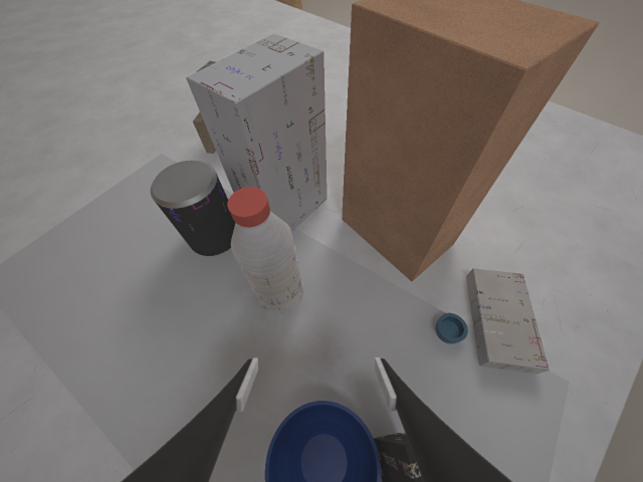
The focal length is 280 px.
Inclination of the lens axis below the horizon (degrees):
56°
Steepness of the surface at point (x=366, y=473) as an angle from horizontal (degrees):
62°
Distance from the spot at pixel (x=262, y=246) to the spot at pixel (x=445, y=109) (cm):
16.8 centimeters
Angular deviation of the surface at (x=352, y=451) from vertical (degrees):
44°
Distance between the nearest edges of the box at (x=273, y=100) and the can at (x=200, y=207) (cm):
1.0 centimeters
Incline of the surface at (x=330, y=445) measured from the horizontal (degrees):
0°
